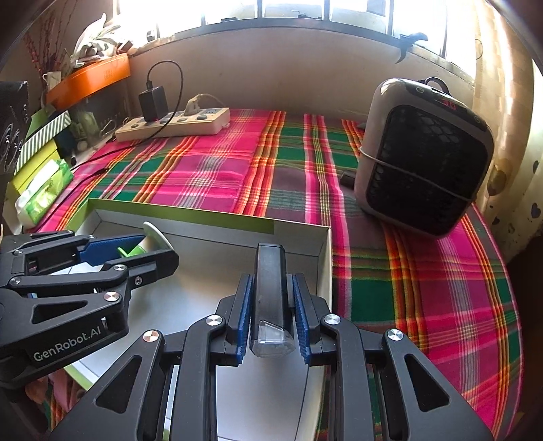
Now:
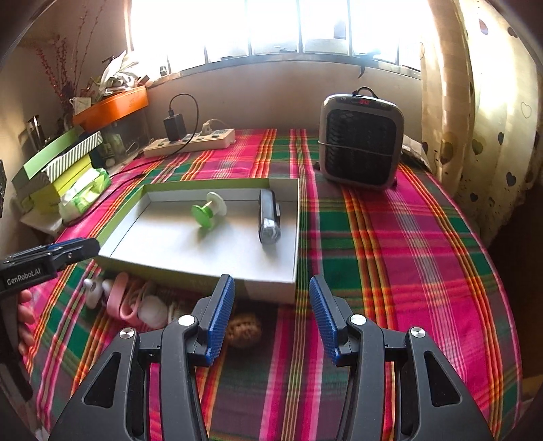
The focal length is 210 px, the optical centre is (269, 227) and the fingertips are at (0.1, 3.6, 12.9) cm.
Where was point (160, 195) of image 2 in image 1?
[109, 215]
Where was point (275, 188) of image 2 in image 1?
[284, 233]
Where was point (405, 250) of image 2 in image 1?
[454, 347]
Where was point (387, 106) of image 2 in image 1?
[482, 123]
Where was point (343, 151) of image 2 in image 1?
[401, 176]
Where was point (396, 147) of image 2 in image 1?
[477, 188]
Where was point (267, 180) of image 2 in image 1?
[271, 220]
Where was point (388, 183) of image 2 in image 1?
[448, 233]
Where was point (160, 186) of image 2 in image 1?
[106, 202]
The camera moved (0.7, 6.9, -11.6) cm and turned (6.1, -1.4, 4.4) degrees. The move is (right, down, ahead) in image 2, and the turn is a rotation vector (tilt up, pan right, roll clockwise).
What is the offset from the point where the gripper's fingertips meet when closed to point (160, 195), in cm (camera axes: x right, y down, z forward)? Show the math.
Match in image 1: (109, 215)
Lens distortion: too large to triangulate
Estimated depth ≈ 29.2 cm
Right of the camera ≈ -17.0 cm
Down from the camera ≈ -5.0 cm
Offset = (right, down, depth) - fingertips = (-17.0, -5.0, 29.2) - (0.1, 3.6, 12.9) = (-17.1, -8.6, 16.3) cm
Is that point where the fingertips would close? no
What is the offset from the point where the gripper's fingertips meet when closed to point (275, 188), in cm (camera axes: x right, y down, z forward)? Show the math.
Match in image 1: (284, 233)
Lens distortion: small
Without the rotation = (284, 233) rotated by (-6.1, 1.4, -4.4) degrees = (291, 254)
Disparity in y = 254 - 188 = 66 px
Pixels from centre = 254 - 227 = 27 px
Depth = (focal length · move down - pixels from centre · move ahead) / disparity = (210 · 6.9 - 27 · (-11.6)) / 66 = (1449 - (-313.2)) / 66 = 1762.2 / 66 = 26.7 cm
Right of the camera = (x - centre x) · depth / focal length = (275 - 269) · 26.7 / 210 = 0.8 cm
Down from the camera = (y - centre y) · depth / focal length = (188 - 227) · 26.7 / 210 = -5.0 cm
Offset = (right, down, depth) - fingertips = (0.8, -5.0, 26.7) - (0.1, 3.6, 12.9) = (0.7, -8.6, 13.8) cm
Is that point where the fingertips would close? no
